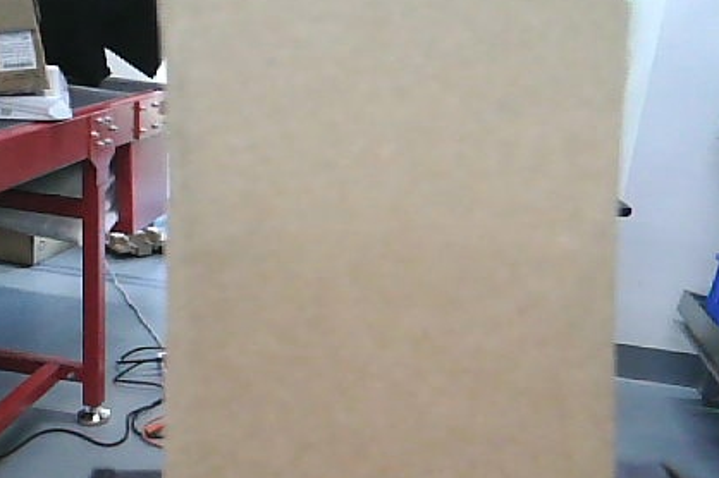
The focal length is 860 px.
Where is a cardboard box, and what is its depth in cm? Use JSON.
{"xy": [394, 318], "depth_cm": 8.5}
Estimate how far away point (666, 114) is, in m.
2.548
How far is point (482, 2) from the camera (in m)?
0.085
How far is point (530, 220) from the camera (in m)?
0.085
